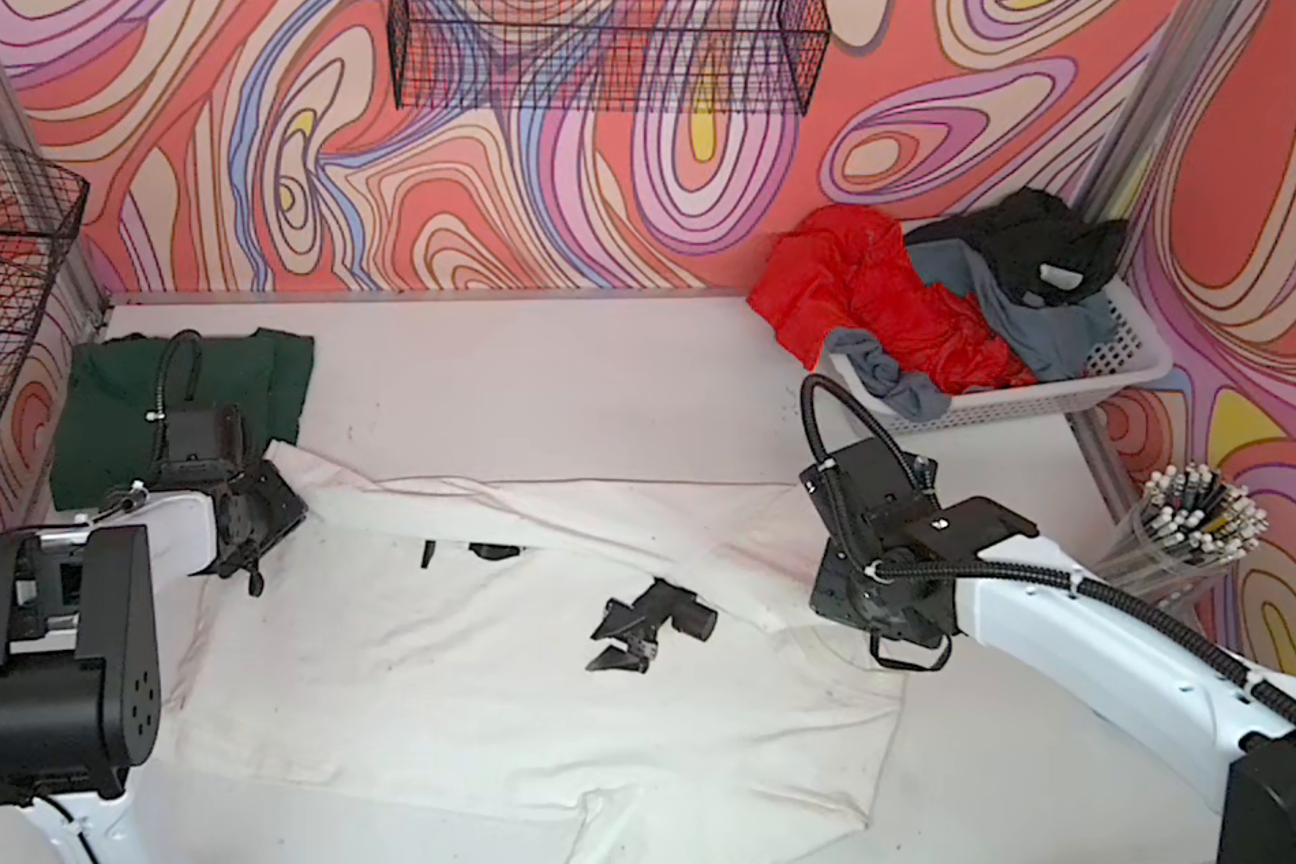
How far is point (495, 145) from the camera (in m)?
1.140
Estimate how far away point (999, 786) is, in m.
0.853
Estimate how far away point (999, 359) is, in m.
1.090
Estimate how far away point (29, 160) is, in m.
1.089
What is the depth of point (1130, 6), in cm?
100.7
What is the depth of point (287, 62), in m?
1.052
